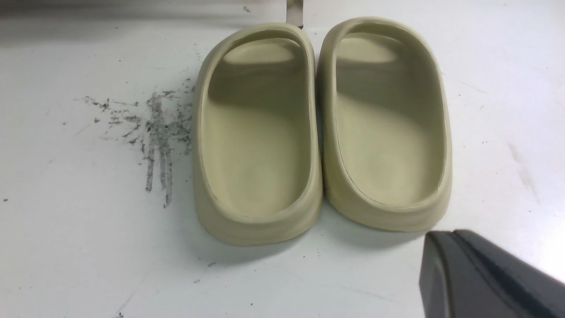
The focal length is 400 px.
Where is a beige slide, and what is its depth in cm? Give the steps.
Pixel: (387, 135)
Opposite edges: (324, 128), (448, 120)
Span in pixels = √((448 - 324)² + (128 - 120)²) = 124 px
Actual span ≈ 9.6 cm
Distance = focal length × actual span / span in pixels = 400 × 9.6 / 124 = 31.0 cm
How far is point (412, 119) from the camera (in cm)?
31.9
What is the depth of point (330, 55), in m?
0.319
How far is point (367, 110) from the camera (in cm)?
32.9
